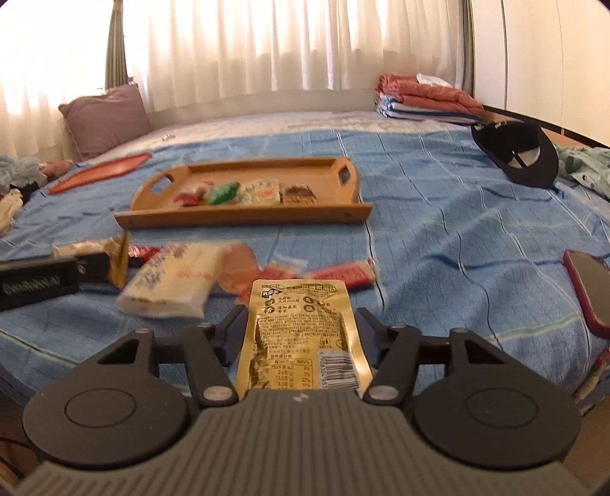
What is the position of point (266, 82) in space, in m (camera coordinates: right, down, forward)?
(-0.217, -0.978, 1.529)

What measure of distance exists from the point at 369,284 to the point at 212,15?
6.158 feet

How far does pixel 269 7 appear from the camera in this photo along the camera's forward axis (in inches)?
49.60

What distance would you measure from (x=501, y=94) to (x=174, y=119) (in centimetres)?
194.9

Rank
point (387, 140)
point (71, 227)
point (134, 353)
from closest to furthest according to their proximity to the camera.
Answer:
point (134, 353)
point (71, 227)
point (387, 140)

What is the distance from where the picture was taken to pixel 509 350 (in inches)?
6.16

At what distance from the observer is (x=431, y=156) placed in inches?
24.41

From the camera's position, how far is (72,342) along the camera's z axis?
0.601ft

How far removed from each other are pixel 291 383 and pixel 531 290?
255 millimetres

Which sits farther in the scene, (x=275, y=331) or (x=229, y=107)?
(x=229, y=107)

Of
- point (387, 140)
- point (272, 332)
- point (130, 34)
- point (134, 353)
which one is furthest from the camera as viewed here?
point (130, 34)

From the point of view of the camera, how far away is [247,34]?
1362mm

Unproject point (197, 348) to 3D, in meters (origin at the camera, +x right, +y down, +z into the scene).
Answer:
(-0.031, 0.031, 0.076)

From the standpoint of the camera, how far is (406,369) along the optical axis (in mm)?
65

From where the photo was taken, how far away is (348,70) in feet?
4.797

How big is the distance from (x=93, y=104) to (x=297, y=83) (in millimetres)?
1201

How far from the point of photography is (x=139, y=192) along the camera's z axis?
41.2cm

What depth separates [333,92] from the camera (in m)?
1.561

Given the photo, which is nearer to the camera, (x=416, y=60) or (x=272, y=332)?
(x=272, y=332)

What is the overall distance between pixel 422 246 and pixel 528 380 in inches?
10.21

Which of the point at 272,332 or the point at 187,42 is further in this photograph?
the point at 187,42

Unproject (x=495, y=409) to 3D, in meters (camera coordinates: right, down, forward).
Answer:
(0.041, 0.036, 0.043)

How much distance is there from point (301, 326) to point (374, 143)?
681mm
